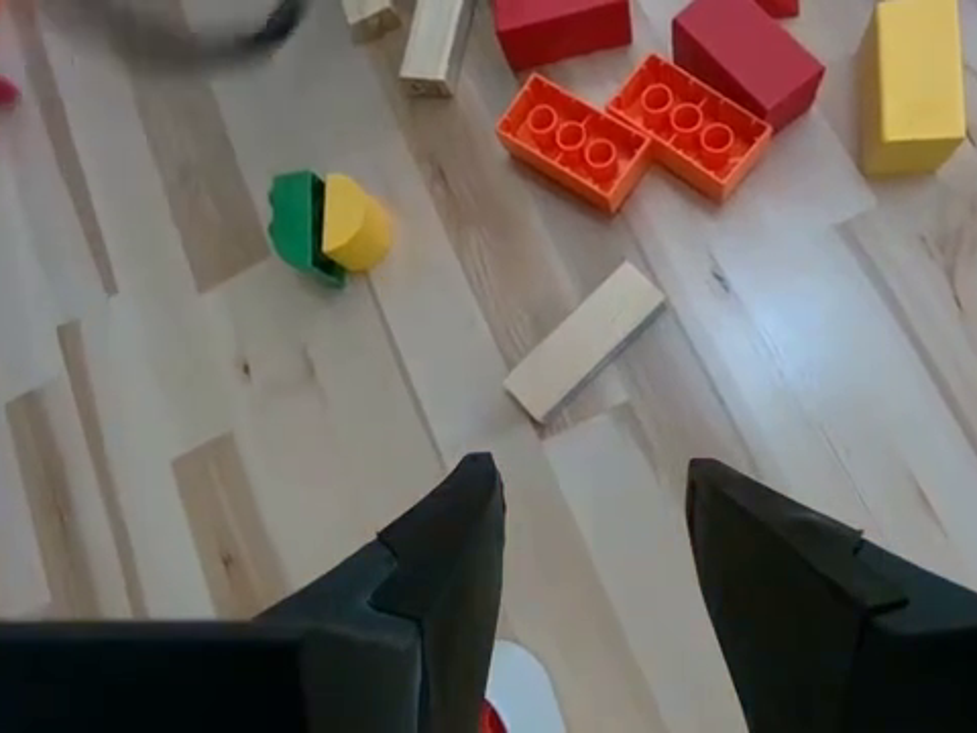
In camera terms, the target is the yellow block at (357, 222): what left/right, up/down and forward/back move should the red block at (556, 37) make to get there? -> 9.0 centimeters to the left, then 8.8 centimeters down, then 0.7 centimeters back
Given a 7 centimeters finger opening, is the yellow block at (357, 222) too wide? -> no
